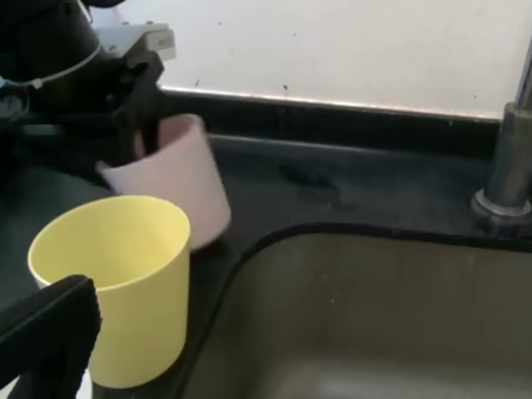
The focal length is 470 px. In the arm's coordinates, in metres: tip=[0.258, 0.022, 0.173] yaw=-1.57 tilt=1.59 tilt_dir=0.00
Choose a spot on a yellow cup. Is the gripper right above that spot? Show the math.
Yellow cup: at (118, 241)
Where the gripper would land: below the image
Error right in the image ≈ -0.125 m
Error up in the image ≈ 0.150 m
Image right, in the arm's axes = (cos(yaw), sin(yaw)) = (cos(-1.57), sin(-1.57)) = (0.001, -1.000)
Image up, in the arm's axes = (-sin(yaw), cos(yaw)) = (1.000, 0.001)
Move = error right × image right + error up × image up = -0.125 × (0.001, -1.000) + 0.150 × (1.000, 0.001) = (0.150, 0.125) m
Target = tip + move = (0.258, 0.022) + (0.150, 0.125) = (0.408, 0.147) m
Distance to move = √(0.150² + 0.125²) = 0.195 m
Lined up (within 0.02 m)? 0.195 ≥ 0.02, so no
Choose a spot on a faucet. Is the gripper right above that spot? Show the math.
Faucet: at (527, 153)
Where the gripper would land: below the image
Error right in the image ≈ 0.166 m
Error up in the image ≈ 0.272 m
Image right, in the arm's axes = (cos(yaw), sin(yaw)) = (cos(-1.57), sin(-1.57)) = (0.001, -1.000)
Image up, in the arm's axes = (-sin(yaw), cos(yaw)) = (1.000, 0.001)
Move = error right × image right + error up × image up = 0.166 × (0.001, -1.000) + 0.272 × (1.000, 0.001) = (0.272, -0.166) m
Target = tip + move = (0.258, 0.022) + (0.272, -0.166) = (0.530, -0.144) m
Distance to move = √(0.272² + (-0.166)²) = 0.319 m
Lined up (within 0.02 m)? 0.319 ≥ 0.02, so no
